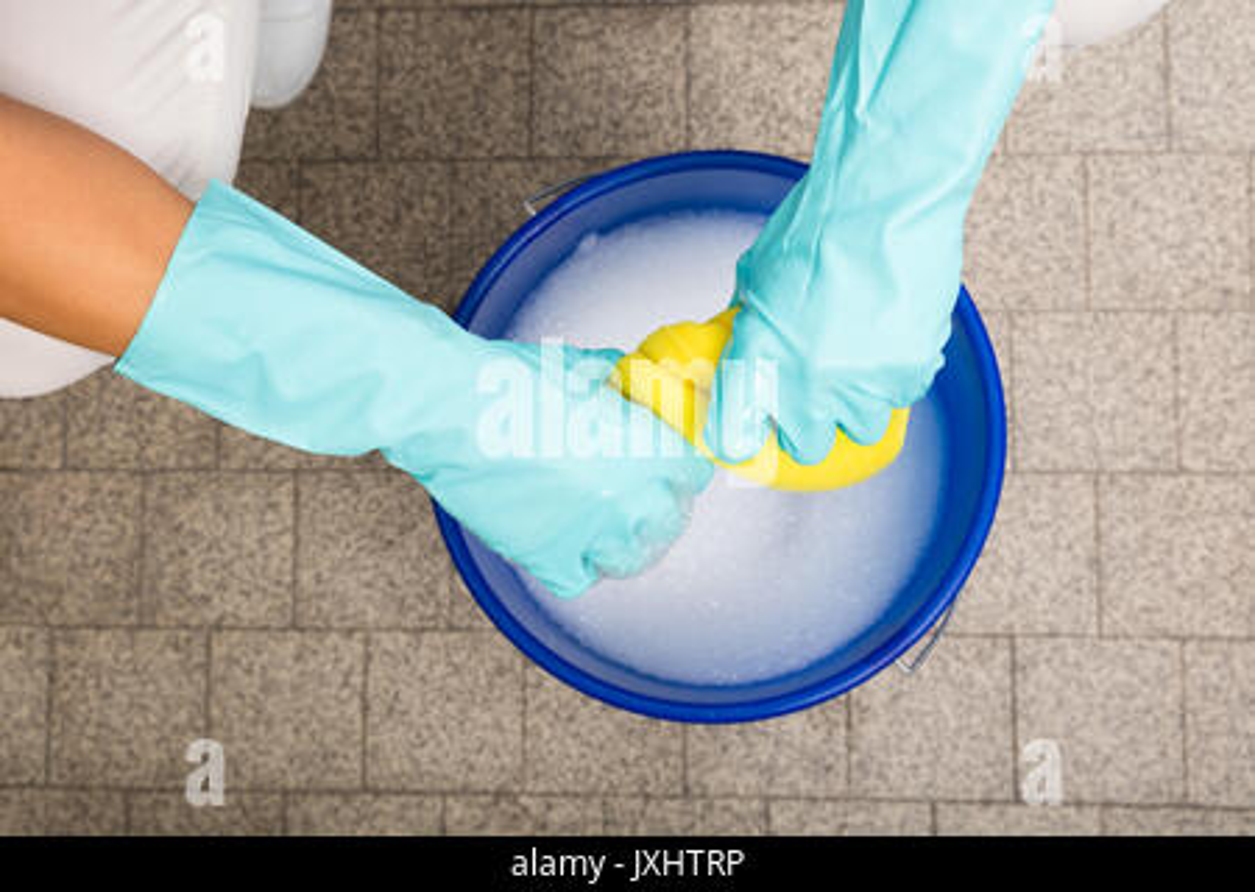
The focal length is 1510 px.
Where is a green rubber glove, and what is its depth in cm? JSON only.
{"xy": [414, 397], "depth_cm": 69.0}
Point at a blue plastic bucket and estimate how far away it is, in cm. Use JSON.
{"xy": [949, 397], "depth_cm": 90.4}
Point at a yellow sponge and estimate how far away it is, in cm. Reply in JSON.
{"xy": [687, 405], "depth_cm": 74.3}
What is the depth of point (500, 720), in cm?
98.1
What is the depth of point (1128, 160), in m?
0.975
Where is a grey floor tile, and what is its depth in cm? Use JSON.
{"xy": [1105, 714], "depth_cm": 96.9}
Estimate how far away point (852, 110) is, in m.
0.674
